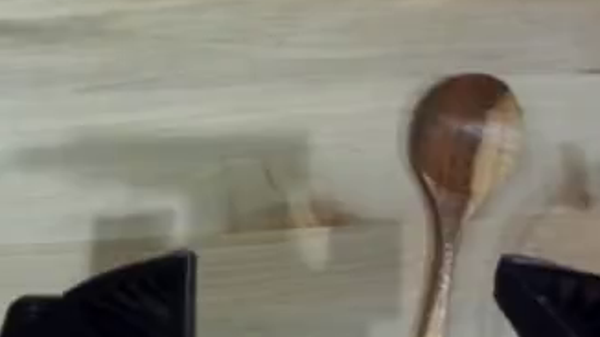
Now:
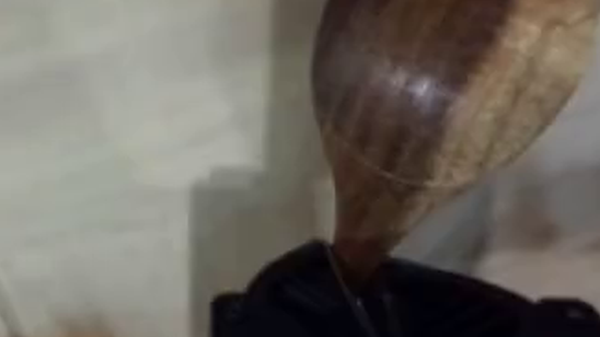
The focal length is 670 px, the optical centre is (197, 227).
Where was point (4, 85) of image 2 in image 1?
[315, 64]
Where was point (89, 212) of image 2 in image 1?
[343, 141]
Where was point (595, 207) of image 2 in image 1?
out of view
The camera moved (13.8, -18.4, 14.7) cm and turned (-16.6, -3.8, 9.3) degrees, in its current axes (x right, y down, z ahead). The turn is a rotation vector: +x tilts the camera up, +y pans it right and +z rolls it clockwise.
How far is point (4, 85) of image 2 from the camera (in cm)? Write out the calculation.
Same point in image 1: (315, 64)
Lens distortion: small
With the camera's turn undone = (315, 64) rotated by (16.6, 3.8, -9.3) degrees = (331, -192)
Shift in x = 331 - 4 = 327 px
Pixels from centre = 331 - 197 = 134 px
Depth = (focal length × move right - pixels from centre × move ahead) / shift = (670 × 13.8 - 134 × 14.7) / 327 = (9246 - 1969.8) / 327 = 7276.2 / 327 = 22.3 cm
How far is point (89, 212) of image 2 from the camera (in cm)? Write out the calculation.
Same point in image 1: (343, 141)
Lens distortion: small
With the camera's turn undone = (343, 141) rotated by (16.6, 3.8, -9.3) degrees = (371, -103)
Shift in y = -103 - 212 = -315 px
Pixels from centre = -103 - 227 = -330 px
Depth = (focal length × move down - pixels from centre × move ahead) / shift = (670 × (-18.4) - (-330) × 14.7) / (-315) = (-12328 - (-4851)) / (-315) = -7477 / (-315) = 23.7 cm
